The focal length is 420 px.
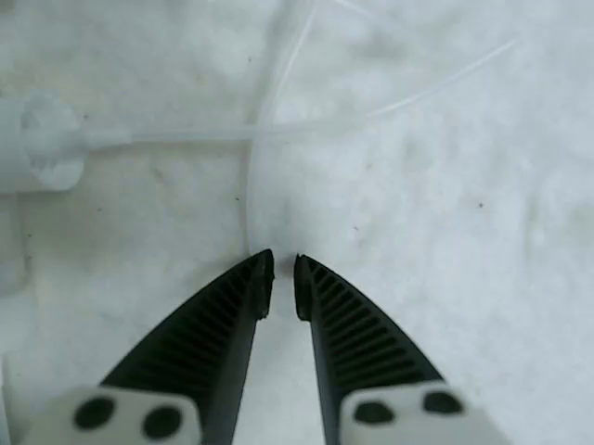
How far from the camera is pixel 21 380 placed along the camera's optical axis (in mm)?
142

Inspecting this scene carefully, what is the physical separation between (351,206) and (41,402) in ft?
0.418

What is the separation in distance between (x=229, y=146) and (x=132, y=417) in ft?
0.242

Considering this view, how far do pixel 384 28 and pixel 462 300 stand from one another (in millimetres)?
89

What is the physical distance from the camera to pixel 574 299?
0.142m

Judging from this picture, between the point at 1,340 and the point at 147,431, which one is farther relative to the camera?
the point at 1,340

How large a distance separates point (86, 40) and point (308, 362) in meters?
0.118

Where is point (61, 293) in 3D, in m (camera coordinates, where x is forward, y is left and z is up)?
(0.132, 0.077, -0.022)

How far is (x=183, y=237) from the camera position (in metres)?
0.128

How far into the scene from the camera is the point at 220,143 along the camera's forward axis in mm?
119

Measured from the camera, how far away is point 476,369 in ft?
0.490

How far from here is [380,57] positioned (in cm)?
11.3

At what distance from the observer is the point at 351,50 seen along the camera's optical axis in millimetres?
112

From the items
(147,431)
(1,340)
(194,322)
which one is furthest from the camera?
(1,340)

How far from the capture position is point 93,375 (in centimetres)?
14.3

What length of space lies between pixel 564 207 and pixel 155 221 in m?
0.126

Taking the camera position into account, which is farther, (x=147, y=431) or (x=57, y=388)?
(x=57, y=388)

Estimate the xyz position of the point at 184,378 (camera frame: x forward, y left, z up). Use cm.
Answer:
(8.4, 2.4, -3.1)

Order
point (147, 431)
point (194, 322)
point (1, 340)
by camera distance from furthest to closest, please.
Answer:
1. point (1, 340)
2. point (194, 322)
3. point (147, 431)

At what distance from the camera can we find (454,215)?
0.130 m

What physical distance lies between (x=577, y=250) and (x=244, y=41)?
0.398ft

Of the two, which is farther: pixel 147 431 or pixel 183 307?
pixel 183 307

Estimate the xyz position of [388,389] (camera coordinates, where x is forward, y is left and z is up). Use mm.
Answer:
(80, -16, -32)
